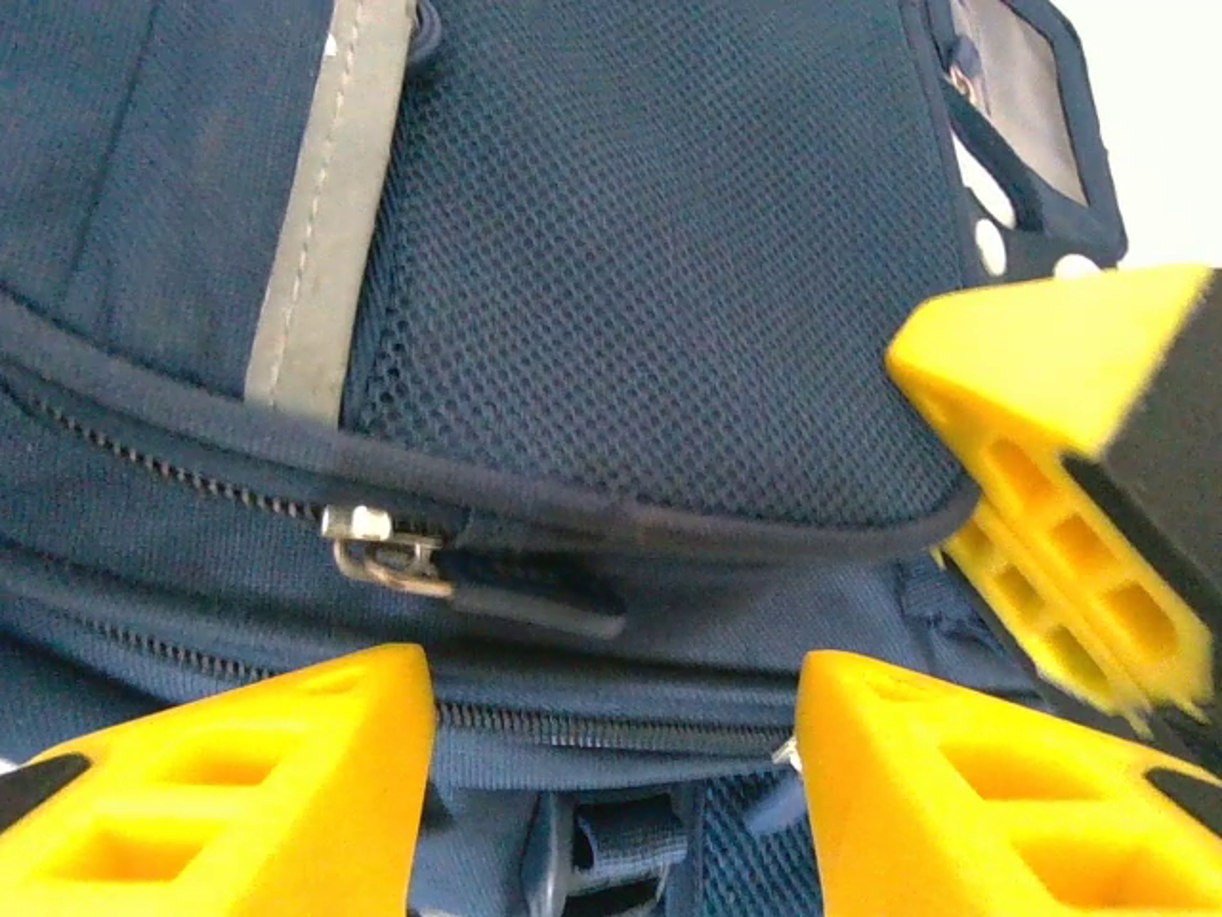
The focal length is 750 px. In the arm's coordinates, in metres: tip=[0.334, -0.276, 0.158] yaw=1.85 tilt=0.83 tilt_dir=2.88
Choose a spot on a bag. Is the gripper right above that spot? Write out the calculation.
Bag: at (531, 325)
Going straight down, the gripper lands at: (568, 676)
Offset right in the image ~ -0.014 m
Offset up in the image ~ 0.046 m
Image right, in the arm's axes = (cos(yaw), sin(yaw)) = (cos(1.85), sin(1.85)) = (-0.276, 0.961)
Image up, in the arm's axes = (-sin(yaw), cos(yaw)) = (-0.961, -0.276)
Move = offset right * image right + offset up * image up = -0.014 * (-0.276, 0.961) + 0.046 * (-0.961, -0.276) = (-0.040, -0.026) m
Goal = tip + move = (0.334, -0.276) + (-0.040, -0.026) = (0.294, -0.302) m
Distance to move = sqrt((-0.040)**2 + (-0.026)**2) = 0.048 m
Lined up (within 0.02 m)? 0.048 >= 0.02, so no
